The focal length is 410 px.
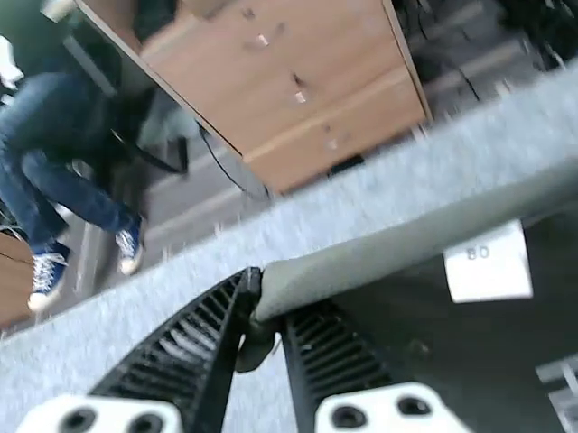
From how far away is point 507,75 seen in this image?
3.549 feet

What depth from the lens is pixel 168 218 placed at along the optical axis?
5.188 ft

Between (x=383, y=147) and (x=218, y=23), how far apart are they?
59.5cm

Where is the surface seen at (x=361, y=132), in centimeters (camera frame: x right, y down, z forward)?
(23.0, -22.4, 113.9)

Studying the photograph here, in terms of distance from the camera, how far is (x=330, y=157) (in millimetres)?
1217

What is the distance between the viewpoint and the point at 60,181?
1.42 m

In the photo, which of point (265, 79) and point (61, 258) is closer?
point (265, 79)

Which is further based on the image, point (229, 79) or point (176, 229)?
point (176, 229)

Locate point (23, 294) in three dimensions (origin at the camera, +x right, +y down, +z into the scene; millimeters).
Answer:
(-1044, 334, 1691)

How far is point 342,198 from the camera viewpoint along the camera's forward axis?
0.946ft

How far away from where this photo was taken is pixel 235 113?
1.06 metres

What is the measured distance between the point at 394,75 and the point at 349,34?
169 millimetres

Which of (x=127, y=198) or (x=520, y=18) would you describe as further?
(x=127, y=198)

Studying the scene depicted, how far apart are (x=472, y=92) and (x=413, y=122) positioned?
0.593 feet

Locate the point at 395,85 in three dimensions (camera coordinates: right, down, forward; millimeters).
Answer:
(288, -316, 1018)

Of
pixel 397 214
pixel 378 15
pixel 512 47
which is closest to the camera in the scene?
pixel 397 214

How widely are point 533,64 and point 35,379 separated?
1.23 m

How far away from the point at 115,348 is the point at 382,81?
2.866ft

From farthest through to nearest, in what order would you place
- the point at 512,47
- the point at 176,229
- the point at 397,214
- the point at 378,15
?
1. the point at 176,229
2. the point at 512,47
3. the point at 378,15
4. the point at 397,214

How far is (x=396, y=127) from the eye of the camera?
1.14 metres

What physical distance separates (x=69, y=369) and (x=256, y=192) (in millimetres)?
1009

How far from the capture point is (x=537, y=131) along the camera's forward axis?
233mm

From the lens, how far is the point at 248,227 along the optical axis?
1.076 ft
